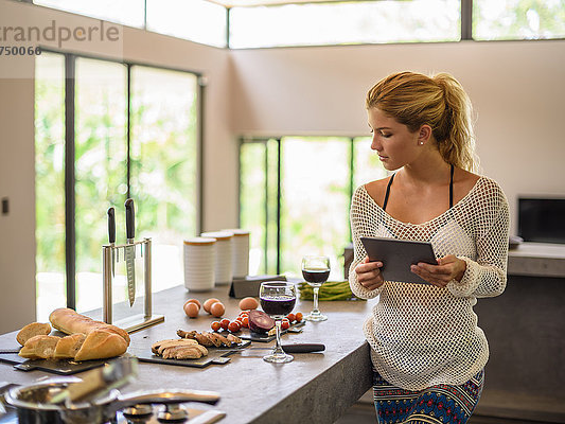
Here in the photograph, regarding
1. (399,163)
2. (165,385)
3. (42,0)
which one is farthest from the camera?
(42,0)

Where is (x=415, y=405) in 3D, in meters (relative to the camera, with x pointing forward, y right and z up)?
(2.14, 0.39, -0.56)

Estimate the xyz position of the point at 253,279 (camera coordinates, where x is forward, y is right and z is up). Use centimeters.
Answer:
(303, -12, -28)

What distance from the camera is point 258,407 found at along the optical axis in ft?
5.40

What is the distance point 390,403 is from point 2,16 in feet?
13.5

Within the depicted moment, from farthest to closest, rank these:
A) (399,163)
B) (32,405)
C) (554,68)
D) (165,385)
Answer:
(554,68) → (399,163) → (165,385) → (32,405)

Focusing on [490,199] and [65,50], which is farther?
[65,50]

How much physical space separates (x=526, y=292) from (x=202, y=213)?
14.5ft

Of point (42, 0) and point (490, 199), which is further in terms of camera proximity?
point (42, 0)

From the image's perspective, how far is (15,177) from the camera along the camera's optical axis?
525 cm

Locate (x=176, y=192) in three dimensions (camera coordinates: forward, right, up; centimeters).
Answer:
(739, -107, 20)

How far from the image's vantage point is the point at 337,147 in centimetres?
788

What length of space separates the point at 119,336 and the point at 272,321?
515mm

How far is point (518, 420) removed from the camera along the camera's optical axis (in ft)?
12.6

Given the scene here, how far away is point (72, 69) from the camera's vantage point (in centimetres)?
574

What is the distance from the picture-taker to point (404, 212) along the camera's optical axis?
7.23 feet

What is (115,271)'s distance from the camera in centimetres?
227

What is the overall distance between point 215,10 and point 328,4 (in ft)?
4.01

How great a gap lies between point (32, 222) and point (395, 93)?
397cm

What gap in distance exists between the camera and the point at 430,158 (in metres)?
2.20

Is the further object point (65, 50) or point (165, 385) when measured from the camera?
point (65, 50)

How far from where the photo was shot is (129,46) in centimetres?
649

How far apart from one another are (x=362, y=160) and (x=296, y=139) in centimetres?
81
